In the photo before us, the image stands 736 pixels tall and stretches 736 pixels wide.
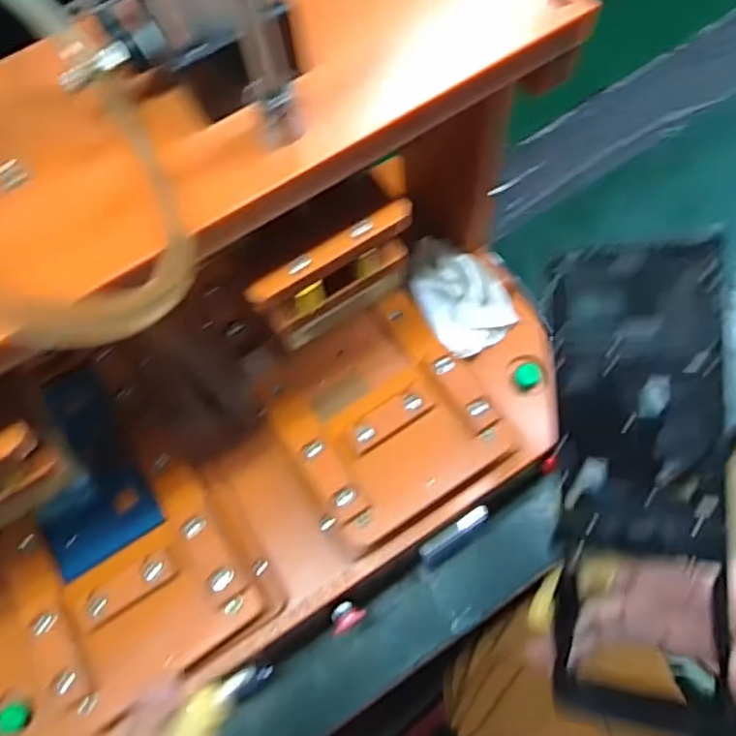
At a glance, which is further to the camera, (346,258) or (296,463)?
(296,463)

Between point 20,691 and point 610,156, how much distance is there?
0.676 metres

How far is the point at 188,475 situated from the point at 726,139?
609 millimetres

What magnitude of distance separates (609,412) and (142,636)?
0.918 feet

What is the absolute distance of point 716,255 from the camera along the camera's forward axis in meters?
0.258

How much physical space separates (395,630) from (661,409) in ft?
1.000

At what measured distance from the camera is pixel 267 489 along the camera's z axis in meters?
0.415

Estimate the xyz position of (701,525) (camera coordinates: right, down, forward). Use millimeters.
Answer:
(151, 71, 286)

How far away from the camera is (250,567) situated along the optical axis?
0.386 metres

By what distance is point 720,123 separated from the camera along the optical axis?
652 mm

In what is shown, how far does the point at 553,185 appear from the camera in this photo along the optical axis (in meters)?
0.631

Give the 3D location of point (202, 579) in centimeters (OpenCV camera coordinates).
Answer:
(-9.4, 12.1, 36.0)

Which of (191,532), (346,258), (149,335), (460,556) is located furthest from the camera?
(460,556)

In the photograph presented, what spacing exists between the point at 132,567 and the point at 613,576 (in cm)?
27.5

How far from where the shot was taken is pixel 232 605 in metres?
0.361

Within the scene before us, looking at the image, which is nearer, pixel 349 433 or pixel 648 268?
pixel 648 268

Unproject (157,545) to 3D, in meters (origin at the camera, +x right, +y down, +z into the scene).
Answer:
(-0.125, 0.105, 0.373)

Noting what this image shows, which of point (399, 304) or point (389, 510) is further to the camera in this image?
point (399, 304)

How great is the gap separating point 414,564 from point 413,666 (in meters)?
0.076

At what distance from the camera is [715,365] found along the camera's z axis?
0.881ft

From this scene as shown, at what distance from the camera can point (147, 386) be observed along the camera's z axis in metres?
0.408

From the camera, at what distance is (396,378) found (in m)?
0.401

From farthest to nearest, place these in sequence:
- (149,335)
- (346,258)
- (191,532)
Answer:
(149,335), (191,532), (346,258)
